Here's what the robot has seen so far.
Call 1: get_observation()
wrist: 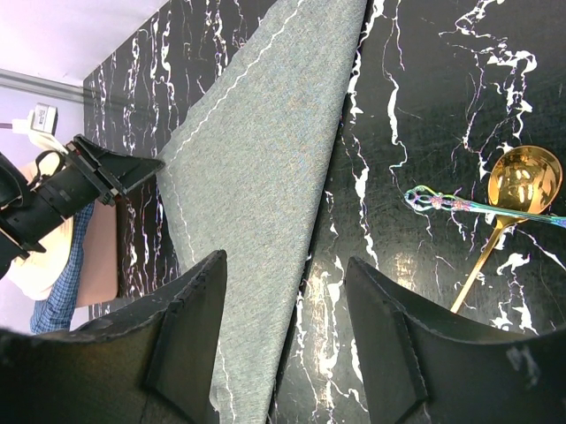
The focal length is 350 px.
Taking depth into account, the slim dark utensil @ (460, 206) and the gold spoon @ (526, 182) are 0.054 m apart.
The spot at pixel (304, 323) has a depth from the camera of 0.369 m.
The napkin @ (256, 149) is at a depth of 0.413 m.
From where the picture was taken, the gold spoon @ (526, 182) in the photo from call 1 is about 0.217 m away.
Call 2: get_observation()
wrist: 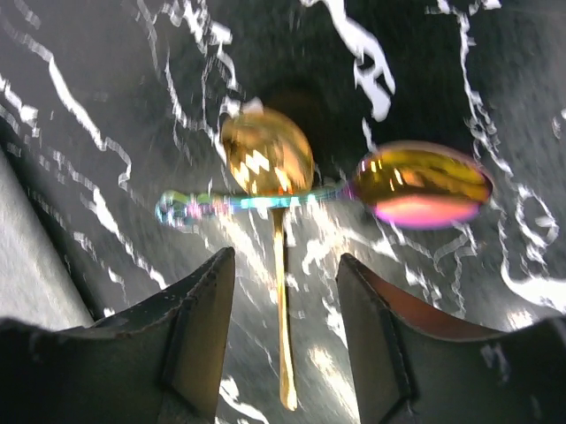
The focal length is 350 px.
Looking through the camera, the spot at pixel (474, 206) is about 0.116 m away.
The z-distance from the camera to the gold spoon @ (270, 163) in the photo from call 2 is 0.132 m.
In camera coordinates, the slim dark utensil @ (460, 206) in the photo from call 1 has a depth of 0.266 m.
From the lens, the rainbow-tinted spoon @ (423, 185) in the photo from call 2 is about 0.122 m away.
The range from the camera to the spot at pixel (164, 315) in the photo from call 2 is 0.080 m.
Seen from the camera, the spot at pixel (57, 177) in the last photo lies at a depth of 0.215 m.
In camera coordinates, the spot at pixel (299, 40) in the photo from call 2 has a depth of 0.133 m.
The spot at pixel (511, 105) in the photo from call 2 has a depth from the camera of 0.120 m.
